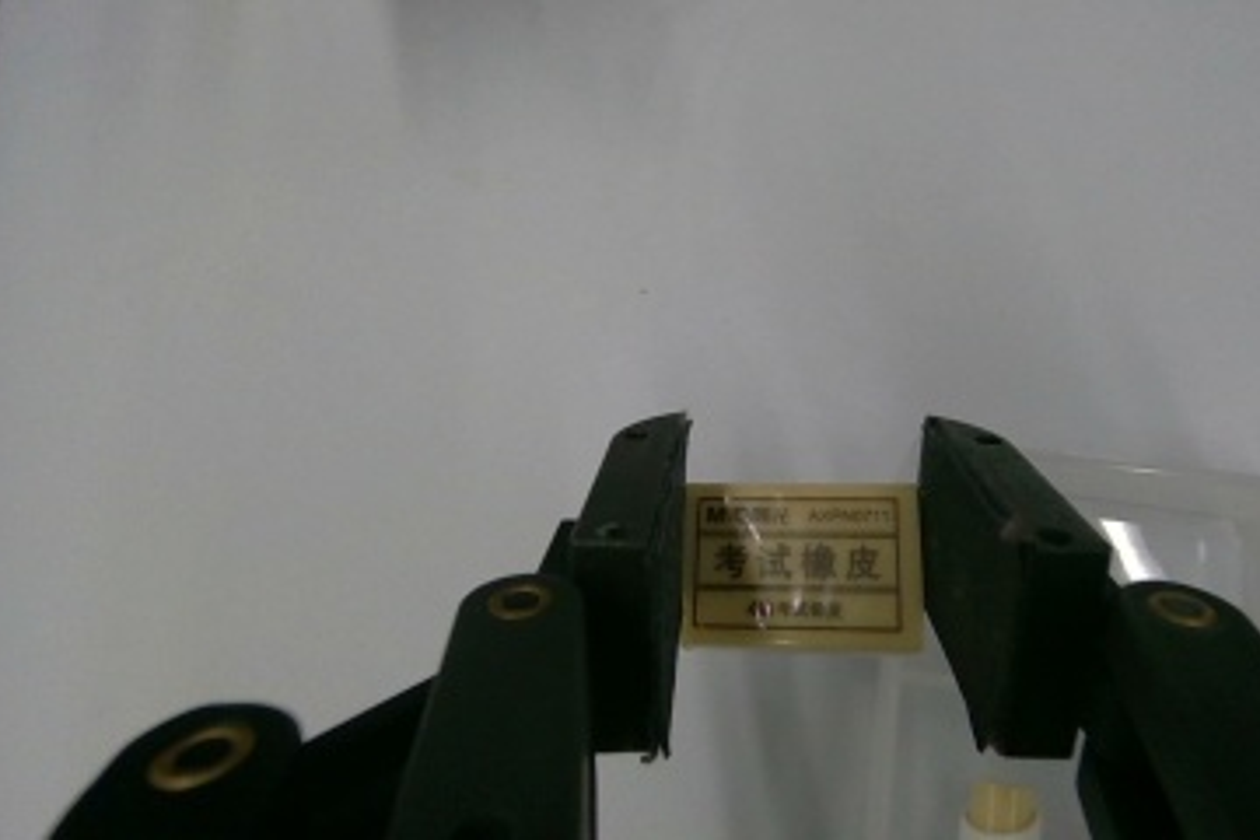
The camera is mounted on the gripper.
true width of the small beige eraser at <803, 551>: 0.7 inches
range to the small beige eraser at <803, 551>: 3.3 inches
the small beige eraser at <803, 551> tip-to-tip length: 1.0 inches
